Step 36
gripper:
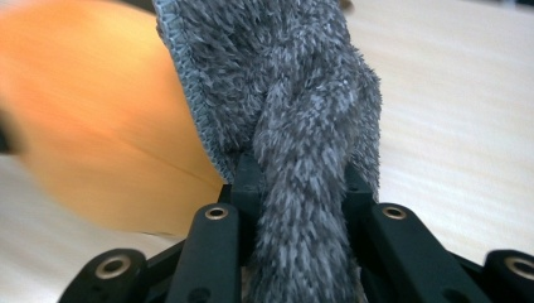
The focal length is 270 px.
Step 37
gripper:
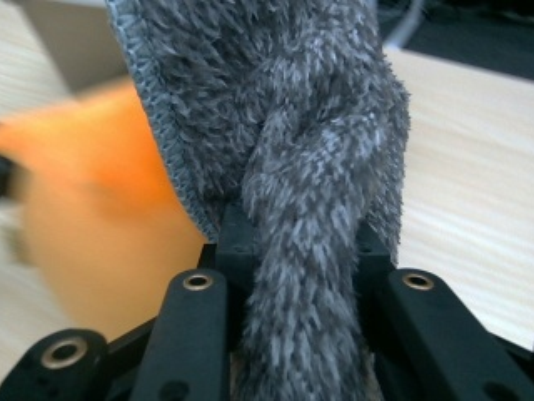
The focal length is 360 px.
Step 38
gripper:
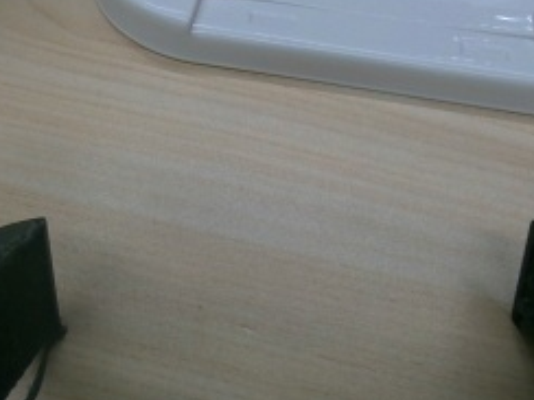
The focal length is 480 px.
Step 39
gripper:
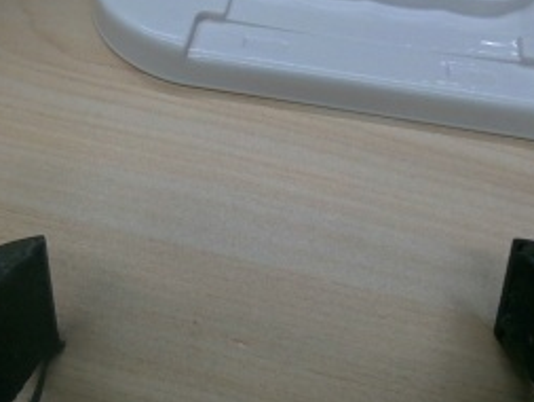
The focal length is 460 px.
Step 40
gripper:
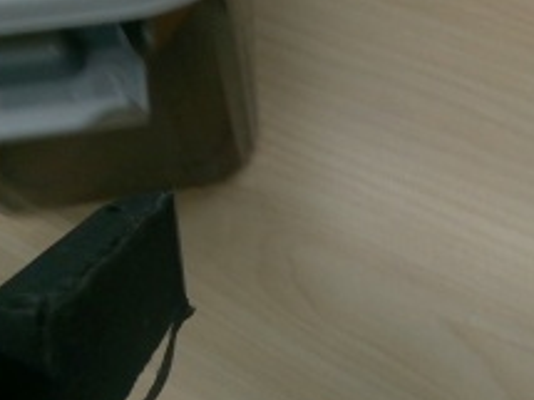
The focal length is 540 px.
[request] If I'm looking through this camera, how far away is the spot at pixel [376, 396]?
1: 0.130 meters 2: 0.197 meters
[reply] 2
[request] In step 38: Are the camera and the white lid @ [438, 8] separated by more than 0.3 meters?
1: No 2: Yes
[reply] 1
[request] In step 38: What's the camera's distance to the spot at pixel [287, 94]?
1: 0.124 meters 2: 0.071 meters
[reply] 1
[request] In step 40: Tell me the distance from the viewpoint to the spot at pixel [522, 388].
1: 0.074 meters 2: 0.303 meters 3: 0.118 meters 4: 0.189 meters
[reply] 4
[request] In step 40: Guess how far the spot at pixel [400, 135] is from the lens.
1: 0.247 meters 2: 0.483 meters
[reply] 1
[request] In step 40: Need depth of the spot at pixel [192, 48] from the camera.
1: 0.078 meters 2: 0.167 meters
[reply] 2
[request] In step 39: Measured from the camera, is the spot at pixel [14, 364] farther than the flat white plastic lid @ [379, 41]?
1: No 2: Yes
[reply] 1
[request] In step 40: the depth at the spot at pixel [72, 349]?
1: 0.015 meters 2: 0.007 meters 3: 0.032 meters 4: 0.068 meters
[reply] 4
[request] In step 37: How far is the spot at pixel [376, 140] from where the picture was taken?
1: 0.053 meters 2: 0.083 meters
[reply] 2
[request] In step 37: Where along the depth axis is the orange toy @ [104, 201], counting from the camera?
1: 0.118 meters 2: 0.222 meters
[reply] 1
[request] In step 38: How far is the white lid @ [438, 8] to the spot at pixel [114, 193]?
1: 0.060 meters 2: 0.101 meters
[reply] 2
